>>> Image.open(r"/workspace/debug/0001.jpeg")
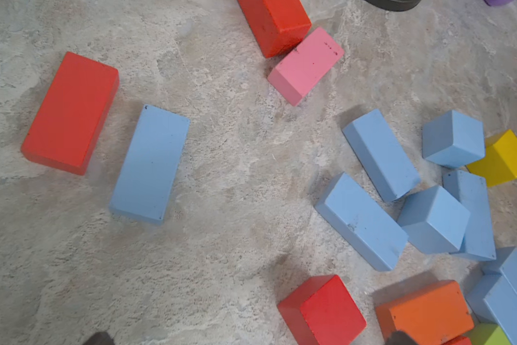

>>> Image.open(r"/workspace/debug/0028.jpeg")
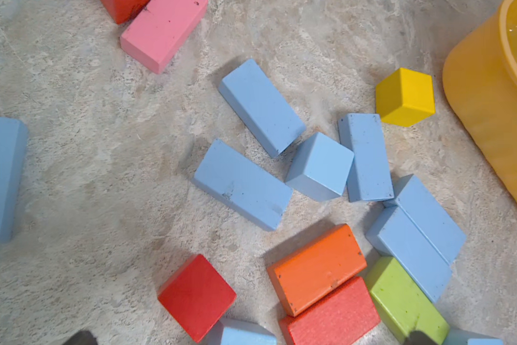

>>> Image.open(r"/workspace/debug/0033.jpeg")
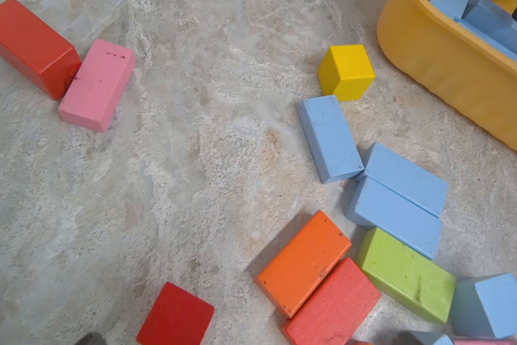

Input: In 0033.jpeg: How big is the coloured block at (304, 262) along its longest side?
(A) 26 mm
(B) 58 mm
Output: B
